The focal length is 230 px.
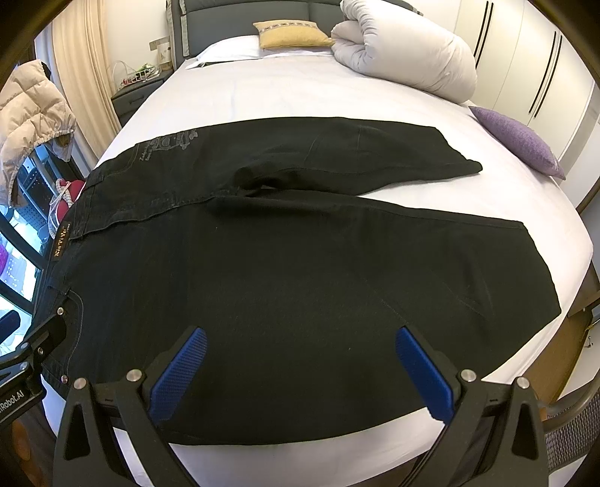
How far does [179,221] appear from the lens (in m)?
0.228

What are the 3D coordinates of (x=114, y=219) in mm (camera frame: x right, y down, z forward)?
(-236, -52, 225)

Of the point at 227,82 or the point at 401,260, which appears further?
the point at 227,82

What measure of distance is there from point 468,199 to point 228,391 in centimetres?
41.9

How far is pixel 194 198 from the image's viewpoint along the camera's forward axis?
24.5cm

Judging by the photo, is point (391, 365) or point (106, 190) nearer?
point (391, 365)

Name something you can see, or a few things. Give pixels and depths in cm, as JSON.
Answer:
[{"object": "pants", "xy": [281, 262], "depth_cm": 20.9}]

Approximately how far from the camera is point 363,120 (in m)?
0.405

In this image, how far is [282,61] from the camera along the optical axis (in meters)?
0.799

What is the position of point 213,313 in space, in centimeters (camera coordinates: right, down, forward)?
(-7.0, 4.4, 17.9)

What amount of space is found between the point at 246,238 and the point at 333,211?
98 mm

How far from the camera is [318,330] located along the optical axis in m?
0.176

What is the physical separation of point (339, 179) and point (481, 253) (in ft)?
0.699

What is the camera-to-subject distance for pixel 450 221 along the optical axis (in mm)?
253

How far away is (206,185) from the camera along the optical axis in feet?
0.840

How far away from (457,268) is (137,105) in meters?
1.926

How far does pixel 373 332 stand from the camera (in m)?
0.177

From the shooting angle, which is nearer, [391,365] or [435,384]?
[435,384]
